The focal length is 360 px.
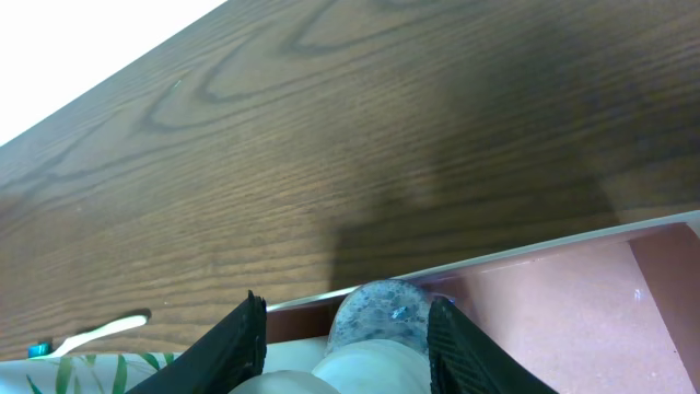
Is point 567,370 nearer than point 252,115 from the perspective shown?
Yes

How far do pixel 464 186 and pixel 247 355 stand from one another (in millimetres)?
190

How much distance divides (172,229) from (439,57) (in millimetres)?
285

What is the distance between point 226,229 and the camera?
1.028 feet

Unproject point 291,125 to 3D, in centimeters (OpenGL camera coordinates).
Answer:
(-4.8, 6.1, -30.7)

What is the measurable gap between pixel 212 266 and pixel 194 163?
10.7 centimetres

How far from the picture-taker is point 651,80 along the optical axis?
0.661 feet

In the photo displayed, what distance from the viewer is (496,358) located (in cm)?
6.5

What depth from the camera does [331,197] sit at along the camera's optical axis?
275mm

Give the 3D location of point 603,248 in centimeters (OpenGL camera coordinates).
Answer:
(14.0, -2.9, -19.2)

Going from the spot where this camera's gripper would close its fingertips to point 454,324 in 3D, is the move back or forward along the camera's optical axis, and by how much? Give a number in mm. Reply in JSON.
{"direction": "back", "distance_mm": 17}

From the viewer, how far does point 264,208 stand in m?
0.300

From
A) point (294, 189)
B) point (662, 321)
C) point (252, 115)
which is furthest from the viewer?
point (252, 115)

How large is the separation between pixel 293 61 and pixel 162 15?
0.608ft

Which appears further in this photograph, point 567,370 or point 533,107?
point 533,107

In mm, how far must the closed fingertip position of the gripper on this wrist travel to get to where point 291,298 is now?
186

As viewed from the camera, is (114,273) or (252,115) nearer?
(252,115)

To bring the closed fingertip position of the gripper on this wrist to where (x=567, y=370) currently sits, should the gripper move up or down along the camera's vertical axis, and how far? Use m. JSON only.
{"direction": "down", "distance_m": 0.059}

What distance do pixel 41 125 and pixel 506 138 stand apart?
24.13 inches

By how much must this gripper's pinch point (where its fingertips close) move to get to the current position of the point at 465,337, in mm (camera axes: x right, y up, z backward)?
(25, 6, 22)

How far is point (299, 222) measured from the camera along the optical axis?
283mm

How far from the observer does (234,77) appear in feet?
1.153

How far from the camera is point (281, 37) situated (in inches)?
13.20

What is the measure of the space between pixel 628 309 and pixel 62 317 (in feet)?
1.664

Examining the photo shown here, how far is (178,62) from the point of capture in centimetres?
39.7

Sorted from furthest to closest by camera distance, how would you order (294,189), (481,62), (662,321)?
(294,189)
(481,62)
(662,321)

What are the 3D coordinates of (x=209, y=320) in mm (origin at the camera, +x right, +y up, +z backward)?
(-116, -106, -300)
